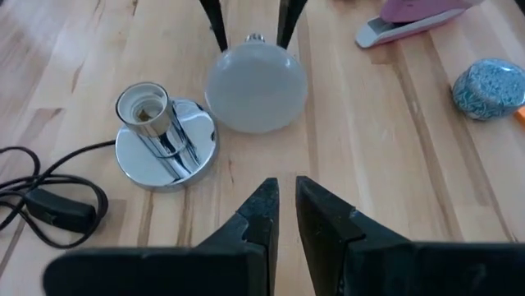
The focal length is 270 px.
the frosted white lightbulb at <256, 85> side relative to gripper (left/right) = left
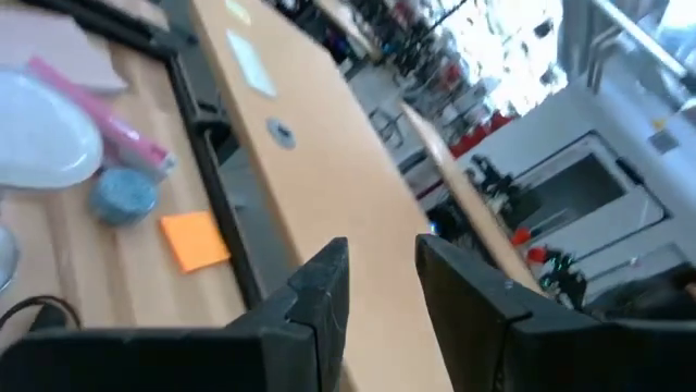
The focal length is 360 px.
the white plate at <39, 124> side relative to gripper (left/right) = left
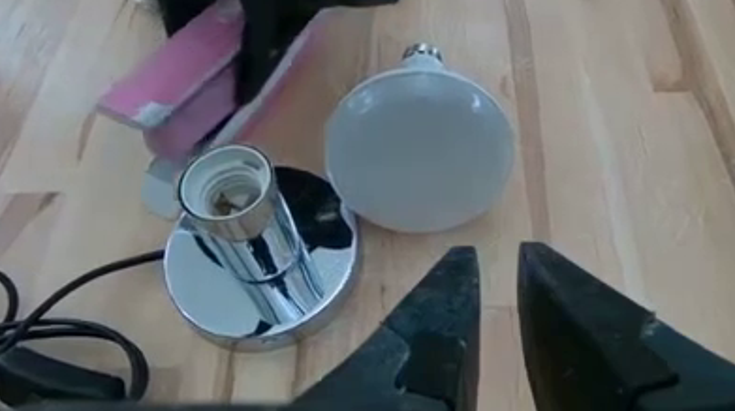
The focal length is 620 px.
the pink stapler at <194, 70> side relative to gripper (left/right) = left
